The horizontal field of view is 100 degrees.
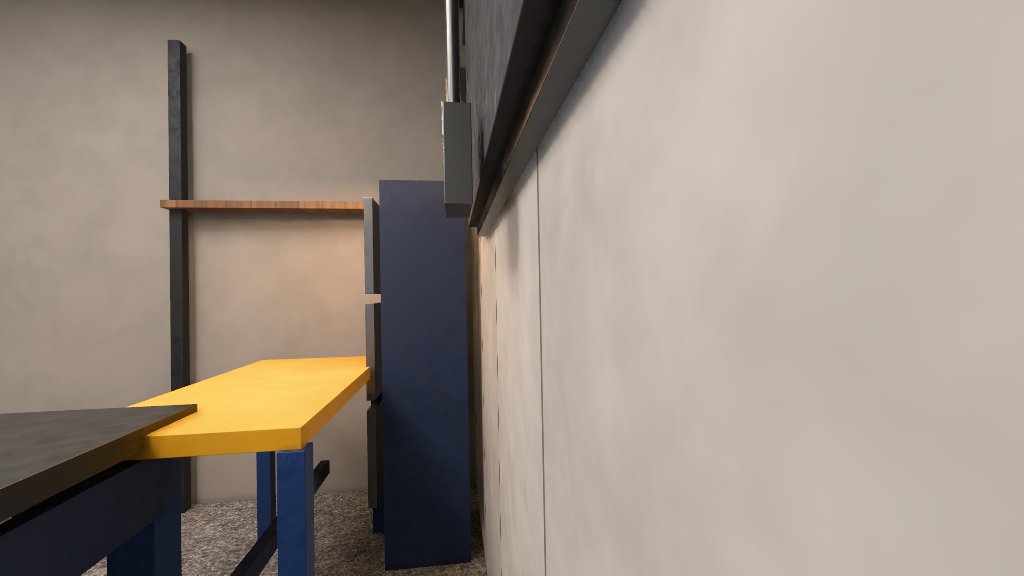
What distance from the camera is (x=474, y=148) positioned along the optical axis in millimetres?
1042

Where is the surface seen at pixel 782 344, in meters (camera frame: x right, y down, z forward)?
(0.098, 0.021, 0.158)

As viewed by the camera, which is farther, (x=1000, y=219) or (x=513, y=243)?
(x=513, y=243)

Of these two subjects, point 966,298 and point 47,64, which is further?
point 47,64

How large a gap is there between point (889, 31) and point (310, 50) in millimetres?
2980

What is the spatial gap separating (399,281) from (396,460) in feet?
2.406

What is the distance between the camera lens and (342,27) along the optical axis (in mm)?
2515

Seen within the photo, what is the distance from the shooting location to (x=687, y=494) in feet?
0.736

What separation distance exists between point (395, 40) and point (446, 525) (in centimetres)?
259.2

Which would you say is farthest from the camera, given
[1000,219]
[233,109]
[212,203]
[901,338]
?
[233,109]

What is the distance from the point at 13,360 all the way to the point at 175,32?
76.49 inches

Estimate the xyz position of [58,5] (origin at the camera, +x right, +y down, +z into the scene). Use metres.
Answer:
(-2.424, -1.510, 2.316)

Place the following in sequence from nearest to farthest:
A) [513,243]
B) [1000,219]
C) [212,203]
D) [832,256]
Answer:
[1000,219], [832,256], [513,243], [212,203]

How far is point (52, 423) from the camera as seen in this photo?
0.970 meters

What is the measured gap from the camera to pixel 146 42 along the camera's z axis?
2372mm

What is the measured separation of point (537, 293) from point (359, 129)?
2.315 meters

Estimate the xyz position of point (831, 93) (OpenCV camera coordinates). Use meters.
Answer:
(0.100, -0.061, 0.136)

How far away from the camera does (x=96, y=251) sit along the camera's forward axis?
2.324 m

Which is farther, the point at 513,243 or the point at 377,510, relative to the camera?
the point at 377,510

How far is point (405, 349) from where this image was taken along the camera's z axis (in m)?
1.787

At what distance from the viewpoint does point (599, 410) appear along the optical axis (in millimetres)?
358

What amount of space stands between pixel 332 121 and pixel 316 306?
106.9 centimetres

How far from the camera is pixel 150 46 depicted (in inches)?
93.49
